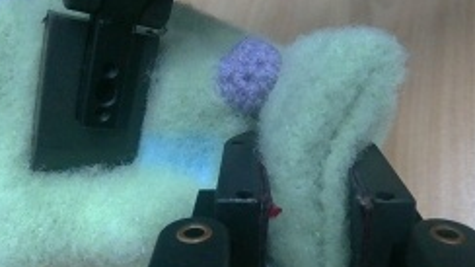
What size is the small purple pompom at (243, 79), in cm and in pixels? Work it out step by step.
Actual size ≈ 1.7 cm
Edge pixels: (230, 103), (266, 41)
Apparent size = sqrt((266 - 230)^2 + (103 - 41)^2) = 72 px
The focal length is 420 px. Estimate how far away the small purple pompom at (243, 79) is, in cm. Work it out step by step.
Distance = focal length * actual size / apparent size = 420 * 1.7 / 72 = 9.9 cm
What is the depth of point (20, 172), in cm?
10.1
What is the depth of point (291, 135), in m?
0.09
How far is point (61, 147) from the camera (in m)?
0.09
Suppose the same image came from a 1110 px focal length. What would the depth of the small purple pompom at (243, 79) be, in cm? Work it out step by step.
Distance = focal length * actual size / apparent size = 1110 * 1.7 / 72 = 26.2 cm
